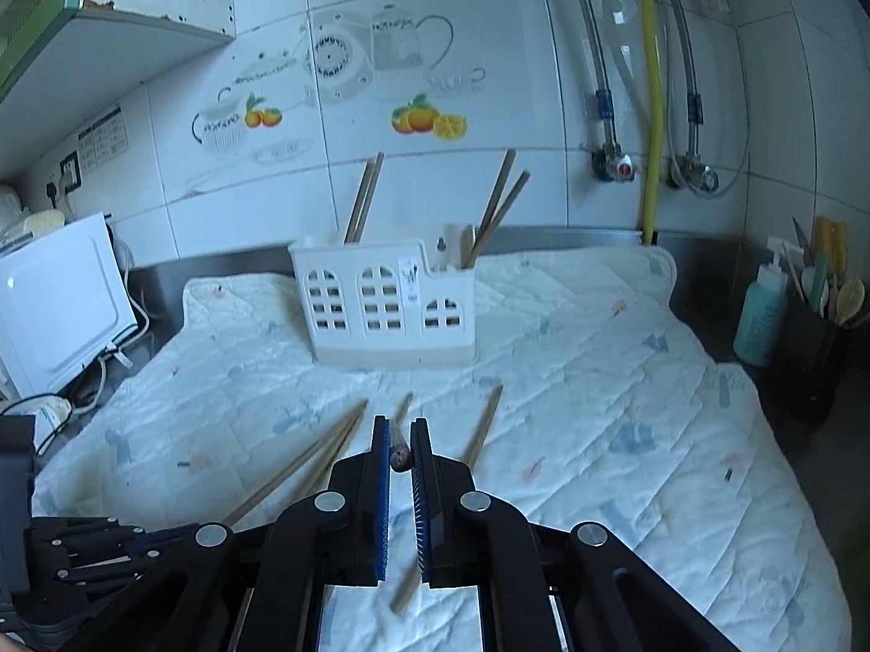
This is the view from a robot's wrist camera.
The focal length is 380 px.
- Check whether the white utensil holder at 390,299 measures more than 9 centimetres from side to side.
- yes
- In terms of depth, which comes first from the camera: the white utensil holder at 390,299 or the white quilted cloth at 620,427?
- The nearer one is the white quilted cloth.
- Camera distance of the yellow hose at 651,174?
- The depth is 40 centimetres.
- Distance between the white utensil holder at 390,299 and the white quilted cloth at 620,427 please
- Close to 25 centimetres.
